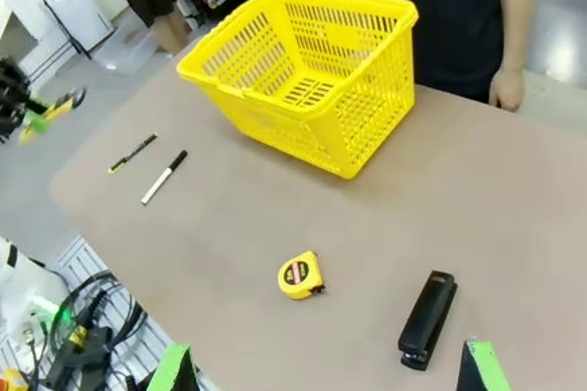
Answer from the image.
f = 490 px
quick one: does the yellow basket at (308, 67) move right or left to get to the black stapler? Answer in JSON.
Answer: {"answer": "right"}
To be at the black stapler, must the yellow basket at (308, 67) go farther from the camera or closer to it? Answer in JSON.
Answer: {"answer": "closer"}
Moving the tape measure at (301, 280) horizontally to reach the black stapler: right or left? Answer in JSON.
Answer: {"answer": "right"}
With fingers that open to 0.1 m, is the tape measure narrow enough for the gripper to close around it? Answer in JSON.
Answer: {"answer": true}
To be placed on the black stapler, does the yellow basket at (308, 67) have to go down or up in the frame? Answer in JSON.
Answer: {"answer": "down"}
